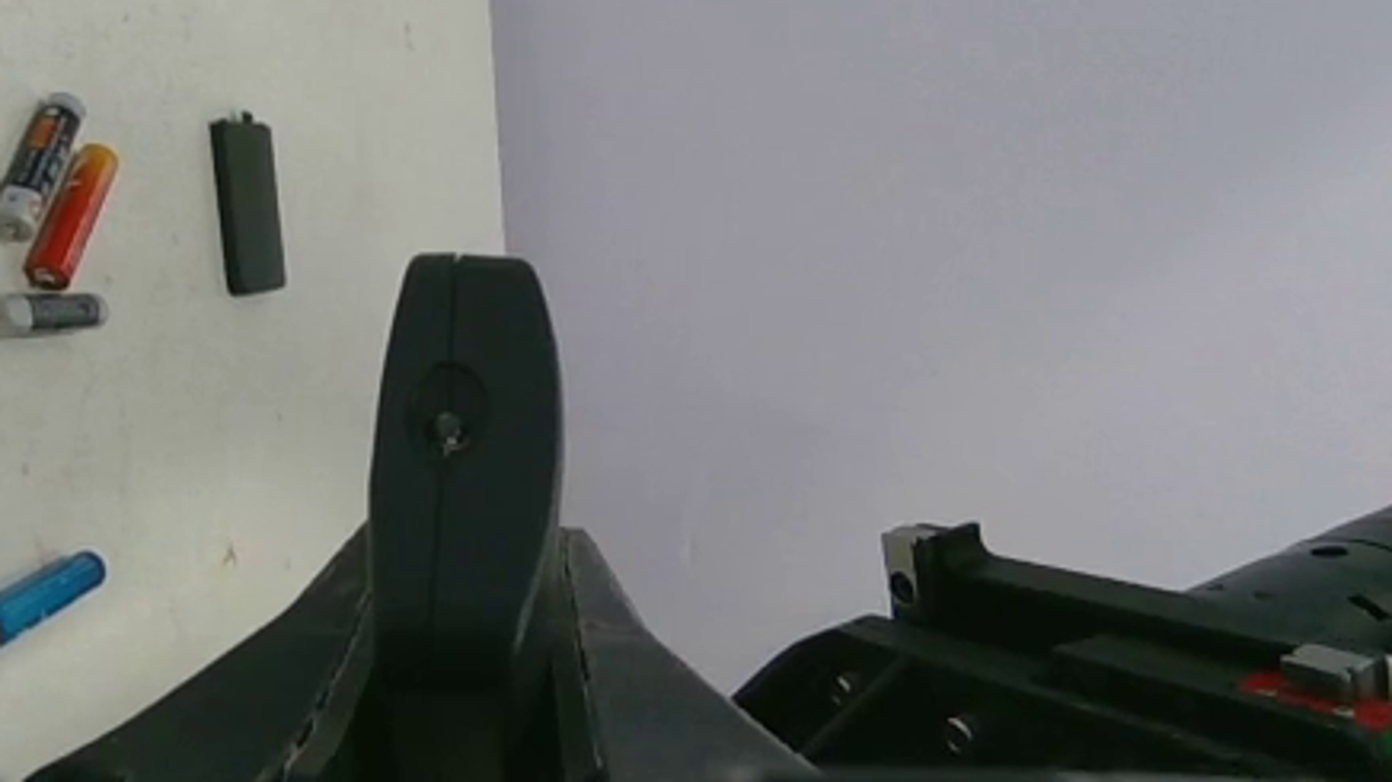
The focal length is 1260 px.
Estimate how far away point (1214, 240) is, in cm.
74.0
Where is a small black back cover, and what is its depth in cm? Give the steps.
Pixel: (247, 170)
Opposite edges: (239, 117), (257, 291)
Size in the image = sqrt((257 - 239)^2 + (291 - 117)^2) = 175 px
Physical size: about 5.7 cm
Depth = focal length * physical size / size in the image = 1260 * 5.7 / 175 = 41.0 cm
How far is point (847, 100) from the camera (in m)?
0.782
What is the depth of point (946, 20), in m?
0.764
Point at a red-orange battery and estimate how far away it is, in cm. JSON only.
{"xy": [62, 244], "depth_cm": 30.3}
